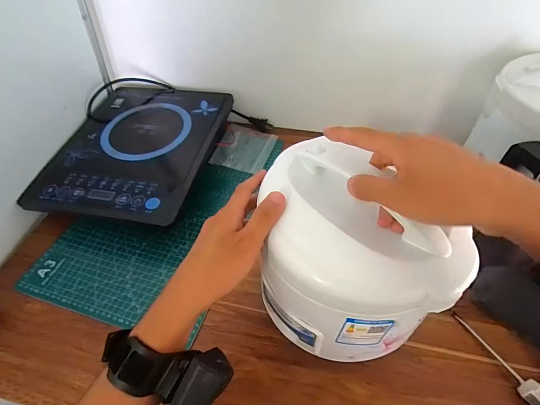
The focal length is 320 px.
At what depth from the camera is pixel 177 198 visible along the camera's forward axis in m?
0.512

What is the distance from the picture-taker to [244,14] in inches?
25.08

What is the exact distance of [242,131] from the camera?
2.397 feet

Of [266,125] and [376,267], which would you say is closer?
[376,267]

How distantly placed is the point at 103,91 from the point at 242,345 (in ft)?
2.043

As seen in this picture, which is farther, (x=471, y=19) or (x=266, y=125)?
(x=266, y=125)

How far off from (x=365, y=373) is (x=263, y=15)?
25.18 inches

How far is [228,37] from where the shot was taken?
2.156 ft

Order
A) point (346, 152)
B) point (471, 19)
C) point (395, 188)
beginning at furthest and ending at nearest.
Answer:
point (471, 19)
point (346, 152)
point (395, 188)

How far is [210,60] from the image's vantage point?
679 millimetres

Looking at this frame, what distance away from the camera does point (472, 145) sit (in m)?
0.546

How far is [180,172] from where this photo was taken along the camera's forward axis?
54.1 cm

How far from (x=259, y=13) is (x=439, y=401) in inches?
27.24

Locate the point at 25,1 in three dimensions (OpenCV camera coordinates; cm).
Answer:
(-42.3, -34.8, 56.2)

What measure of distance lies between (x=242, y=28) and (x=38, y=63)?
37.7 cm

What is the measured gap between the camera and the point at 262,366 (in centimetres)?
41.7

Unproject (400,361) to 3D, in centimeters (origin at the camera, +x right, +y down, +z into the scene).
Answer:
(16.4, 20.1, 41.0)

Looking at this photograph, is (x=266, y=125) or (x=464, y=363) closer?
(x=464, y=363)

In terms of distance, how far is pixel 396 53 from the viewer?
2.089ft

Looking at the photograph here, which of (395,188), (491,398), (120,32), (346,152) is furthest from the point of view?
(120,32)

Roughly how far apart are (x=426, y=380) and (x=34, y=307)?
1.809 feet

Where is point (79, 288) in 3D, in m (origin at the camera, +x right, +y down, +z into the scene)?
(-0.290, 0.132, 0.495)

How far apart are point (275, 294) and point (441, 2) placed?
0.594 meters
